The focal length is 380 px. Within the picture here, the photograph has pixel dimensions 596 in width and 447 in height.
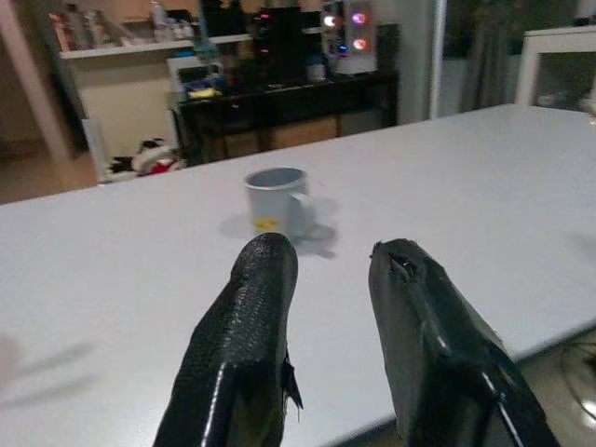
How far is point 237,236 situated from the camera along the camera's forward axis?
51.8 cm

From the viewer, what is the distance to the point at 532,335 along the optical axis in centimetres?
31.1

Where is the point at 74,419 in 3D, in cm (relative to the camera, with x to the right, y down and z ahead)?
(-16.7, 14.4, 28.1)

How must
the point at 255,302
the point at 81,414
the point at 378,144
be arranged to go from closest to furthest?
the point at 255,302
the point at 81,414
the point at 378,144

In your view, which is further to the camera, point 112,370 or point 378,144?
point 378,144

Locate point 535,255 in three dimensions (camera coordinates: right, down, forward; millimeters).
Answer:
(253, 34, 411)

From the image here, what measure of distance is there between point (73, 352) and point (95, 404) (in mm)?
77

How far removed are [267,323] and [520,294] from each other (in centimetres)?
36.5

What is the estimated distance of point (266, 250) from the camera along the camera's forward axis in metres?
0.083

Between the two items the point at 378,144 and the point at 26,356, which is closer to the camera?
the point at 26,356

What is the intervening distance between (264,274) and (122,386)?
29.5 centimetres

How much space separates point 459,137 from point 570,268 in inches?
22.01

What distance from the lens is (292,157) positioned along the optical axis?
86.3 cm

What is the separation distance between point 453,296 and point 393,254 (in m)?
0.018

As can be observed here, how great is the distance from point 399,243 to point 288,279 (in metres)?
0.029

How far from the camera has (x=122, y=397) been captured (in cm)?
29.6

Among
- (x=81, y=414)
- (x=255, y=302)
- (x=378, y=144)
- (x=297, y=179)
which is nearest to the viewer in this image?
(x=255, y=302)

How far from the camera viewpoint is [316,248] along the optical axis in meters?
0.467

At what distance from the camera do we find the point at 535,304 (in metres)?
0.344

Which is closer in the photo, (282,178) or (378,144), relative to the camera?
(282,178)

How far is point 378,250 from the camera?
9.8 centimetres

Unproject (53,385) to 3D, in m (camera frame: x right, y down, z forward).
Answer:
(-0.203, 0.132, 0.313)

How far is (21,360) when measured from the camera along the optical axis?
1.121 feet
